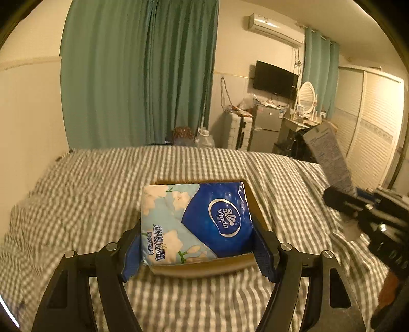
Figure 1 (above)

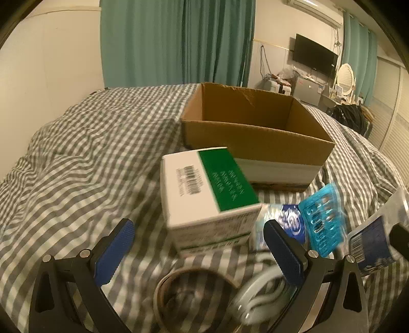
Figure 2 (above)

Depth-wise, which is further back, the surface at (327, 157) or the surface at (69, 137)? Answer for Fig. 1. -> surface at (69, 137)
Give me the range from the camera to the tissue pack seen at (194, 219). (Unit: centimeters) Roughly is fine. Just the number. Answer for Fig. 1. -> 9
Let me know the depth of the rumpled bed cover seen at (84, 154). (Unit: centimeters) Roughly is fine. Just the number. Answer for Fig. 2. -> 28
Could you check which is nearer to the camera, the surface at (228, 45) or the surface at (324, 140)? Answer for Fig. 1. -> surface at (324, 140)
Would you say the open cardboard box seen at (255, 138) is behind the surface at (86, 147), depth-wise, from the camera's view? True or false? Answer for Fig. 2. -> false
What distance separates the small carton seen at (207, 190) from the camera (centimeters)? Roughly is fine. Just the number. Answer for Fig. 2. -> 13
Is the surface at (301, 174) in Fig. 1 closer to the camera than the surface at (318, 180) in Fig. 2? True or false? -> false
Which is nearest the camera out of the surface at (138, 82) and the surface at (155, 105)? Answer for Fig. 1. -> surface at (138, 82)
